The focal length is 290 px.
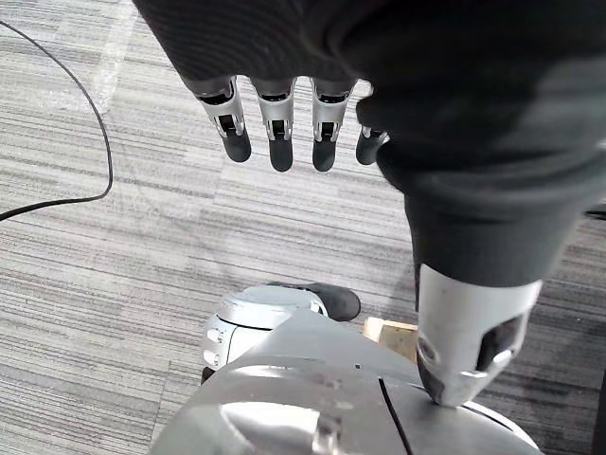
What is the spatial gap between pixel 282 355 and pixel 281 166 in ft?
0.419

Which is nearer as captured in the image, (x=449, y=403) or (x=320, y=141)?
(x=449, y=403)

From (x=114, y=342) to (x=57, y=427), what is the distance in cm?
18.6

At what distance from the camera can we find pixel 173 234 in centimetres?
57.8

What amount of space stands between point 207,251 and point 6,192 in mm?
465

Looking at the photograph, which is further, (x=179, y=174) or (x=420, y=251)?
(x=179, y=174)

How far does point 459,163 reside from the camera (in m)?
0.053

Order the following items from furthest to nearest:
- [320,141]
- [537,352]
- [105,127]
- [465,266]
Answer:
1. [105,127]
2. [537,352]
3. [320,141]
4. [465,266]

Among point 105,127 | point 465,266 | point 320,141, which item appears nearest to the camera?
point 465,266

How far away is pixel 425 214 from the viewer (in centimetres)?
6.3

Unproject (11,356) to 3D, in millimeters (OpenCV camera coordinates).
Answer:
(-588, 237, 554)

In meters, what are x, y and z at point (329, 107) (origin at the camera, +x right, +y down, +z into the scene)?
(0.010, -0.068, 0.151)

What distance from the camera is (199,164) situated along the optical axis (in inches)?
23.65

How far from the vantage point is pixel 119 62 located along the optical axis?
2.127 ft

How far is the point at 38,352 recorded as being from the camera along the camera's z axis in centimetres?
55.5

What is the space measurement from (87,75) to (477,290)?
875 millimetres

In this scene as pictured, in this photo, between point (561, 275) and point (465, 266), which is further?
point (561, 275)

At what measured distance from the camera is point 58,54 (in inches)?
25.72

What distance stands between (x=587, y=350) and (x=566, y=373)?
5.7cm

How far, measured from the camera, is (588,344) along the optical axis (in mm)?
510

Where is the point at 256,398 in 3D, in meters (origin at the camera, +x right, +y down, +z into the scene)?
(-0.020, 0.058, 0.103)

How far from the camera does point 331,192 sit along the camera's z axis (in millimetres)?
579

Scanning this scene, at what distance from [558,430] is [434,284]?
0.662 m
